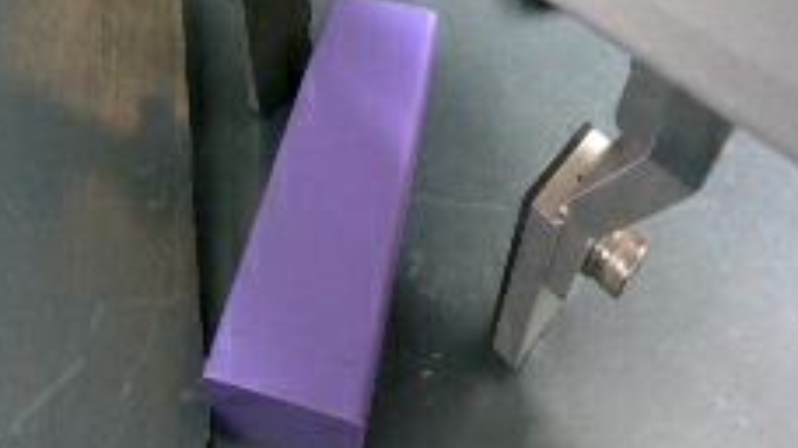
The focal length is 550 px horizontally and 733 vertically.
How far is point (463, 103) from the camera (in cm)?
17.2
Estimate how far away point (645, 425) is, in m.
0.126
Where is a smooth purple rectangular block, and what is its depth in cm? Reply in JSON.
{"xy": [292, 365], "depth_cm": 10.7}
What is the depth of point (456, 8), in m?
0.194
